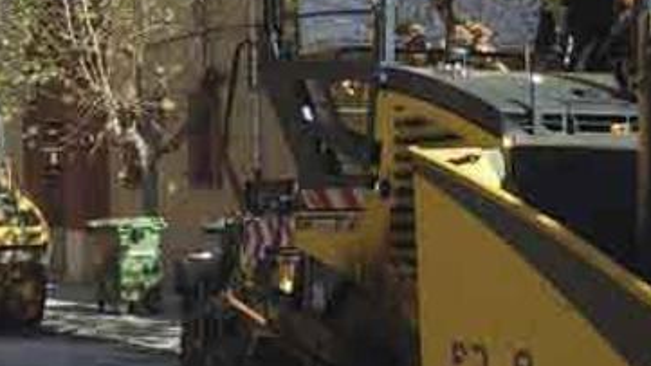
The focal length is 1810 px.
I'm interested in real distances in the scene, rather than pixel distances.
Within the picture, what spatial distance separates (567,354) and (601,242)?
0.60 meters

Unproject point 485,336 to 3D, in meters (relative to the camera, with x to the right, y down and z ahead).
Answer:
(0.57, 0.55, 6.45)

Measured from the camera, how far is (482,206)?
6382mm

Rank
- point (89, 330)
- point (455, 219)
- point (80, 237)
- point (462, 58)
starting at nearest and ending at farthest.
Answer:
point (455, 219)
point (462, 58)
point (89, 330)
point (80, 237)

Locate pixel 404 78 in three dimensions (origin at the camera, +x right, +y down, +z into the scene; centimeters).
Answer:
(32, -42, 735)

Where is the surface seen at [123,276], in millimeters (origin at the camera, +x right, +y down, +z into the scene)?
(-2690, 1248, 23988)

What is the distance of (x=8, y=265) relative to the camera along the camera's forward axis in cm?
2191

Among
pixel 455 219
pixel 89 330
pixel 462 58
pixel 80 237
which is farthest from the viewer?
pixel 80 237

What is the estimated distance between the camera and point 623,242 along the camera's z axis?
647cm

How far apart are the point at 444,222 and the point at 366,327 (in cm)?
133

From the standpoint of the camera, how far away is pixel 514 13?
28.5 ft

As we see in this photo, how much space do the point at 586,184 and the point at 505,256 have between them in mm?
571

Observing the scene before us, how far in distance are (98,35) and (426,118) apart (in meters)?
16.9

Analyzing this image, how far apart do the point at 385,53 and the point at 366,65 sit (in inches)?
12.4

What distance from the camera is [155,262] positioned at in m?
24.2

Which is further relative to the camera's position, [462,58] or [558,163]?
[462,58]

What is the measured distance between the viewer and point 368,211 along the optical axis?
760cm

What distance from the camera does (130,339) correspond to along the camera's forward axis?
2012 cm

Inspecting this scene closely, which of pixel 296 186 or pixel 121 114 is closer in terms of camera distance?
pixel 296 186

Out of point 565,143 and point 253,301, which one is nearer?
point 565,143

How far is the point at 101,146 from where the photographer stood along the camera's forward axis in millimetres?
29636

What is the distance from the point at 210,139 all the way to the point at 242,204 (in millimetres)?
18310

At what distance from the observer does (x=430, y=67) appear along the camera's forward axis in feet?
25.2
